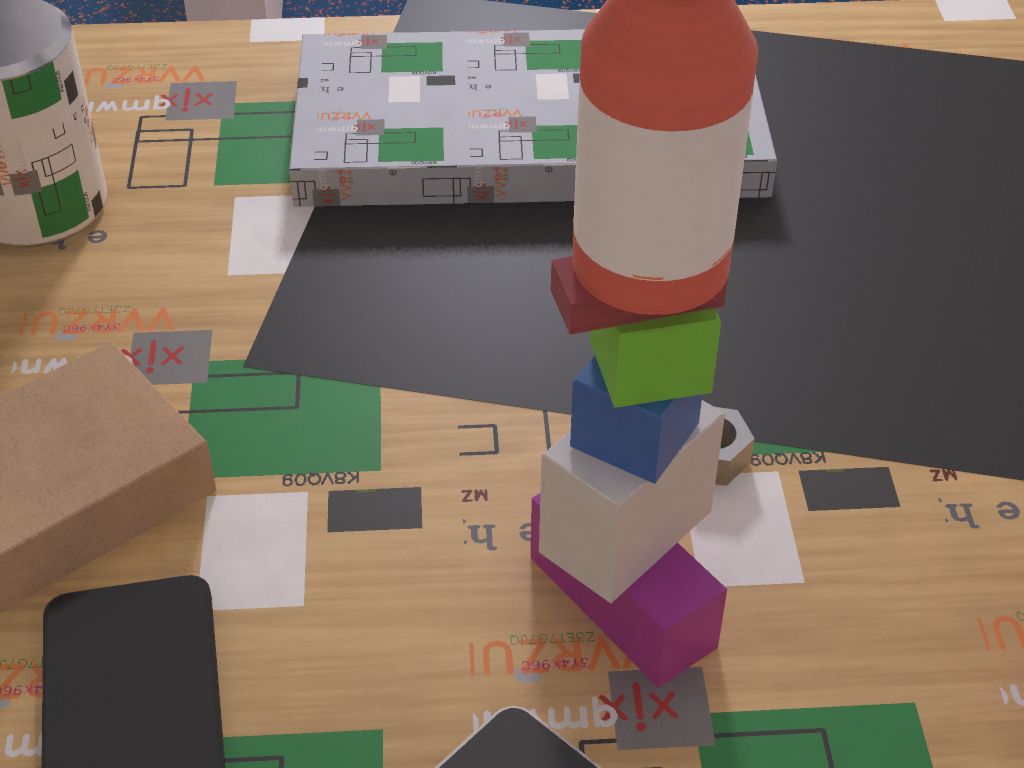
Compute the depth of the spot at pixel x=942, y=342 in camera coordinates. Reply in plain English.
=> The spot at pixel x=942, y=342 is at a depth of 0.799 meters.
Taking depth into account, what's the distance between the spot at pixel x=411, y=532 and the spot at pixel x=340, y=594? Reply in plain English.
=> As the crow flies, the spot at pixel x=411, y=532 to the spot at pixel x=340, y=594 is 0.044 meters.
what is distance of the block seen at x=623, y=508 to the camera
Reply in plain English.
=> The block seen at x=623, y=508 lies at roughly 0.599 meters from the camera.
